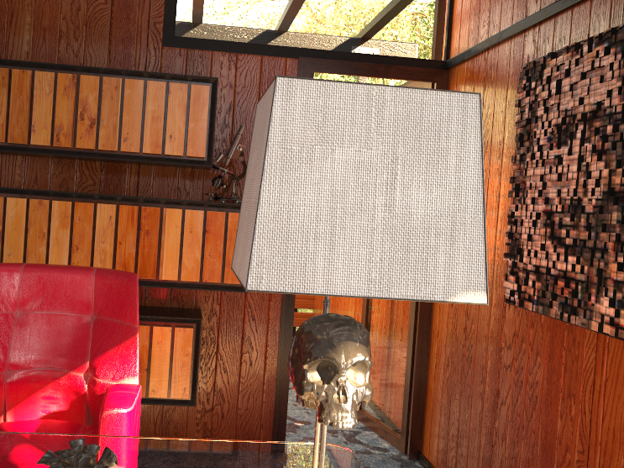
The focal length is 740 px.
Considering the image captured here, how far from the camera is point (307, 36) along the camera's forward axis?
359cm

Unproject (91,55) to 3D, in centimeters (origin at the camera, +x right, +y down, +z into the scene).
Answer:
(-103, -83, 341)

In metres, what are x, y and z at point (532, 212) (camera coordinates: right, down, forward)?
(0.74, -0.07, 2.56)

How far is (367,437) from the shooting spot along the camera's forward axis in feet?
13.3

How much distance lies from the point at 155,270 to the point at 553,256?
164 centimetres

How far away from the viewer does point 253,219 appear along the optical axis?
975mm

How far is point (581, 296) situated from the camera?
7.34 feet

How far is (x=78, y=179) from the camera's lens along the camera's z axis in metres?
3.42

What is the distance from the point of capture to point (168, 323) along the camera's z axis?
10.6 feet

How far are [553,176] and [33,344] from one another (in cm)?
177

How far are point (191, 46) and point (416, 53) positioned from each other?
1100 mm

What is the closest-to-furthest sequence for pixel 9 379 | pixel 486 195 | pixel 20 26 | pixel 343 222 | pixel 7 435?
pixel 343 222 < pixel 7 435 < pixel 9 379 < pixel 486 195 < pixel 20 26

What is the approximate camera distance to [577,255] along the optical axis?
226 cm

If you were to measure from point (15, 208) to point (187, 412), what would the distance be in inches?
49.5

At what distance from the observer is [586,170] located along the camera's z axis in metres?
2.24

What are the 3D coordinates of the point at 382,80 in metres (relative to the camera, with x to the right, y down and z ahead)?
(1.11, -2.43, 11.82)

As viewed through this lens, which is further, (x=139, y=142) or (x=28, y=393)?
(x=139, y=142)

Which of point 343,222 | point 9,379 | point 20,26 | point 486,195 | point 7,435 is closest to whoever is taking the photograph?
point 343,222

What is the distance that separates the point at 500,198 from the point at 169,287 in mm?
1433

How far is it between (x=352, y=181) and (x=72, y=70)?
8.20 feet

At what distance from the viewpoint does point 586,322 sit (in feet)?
7.19

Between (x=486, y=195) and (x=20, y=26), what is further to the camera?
(x=20, y=26)
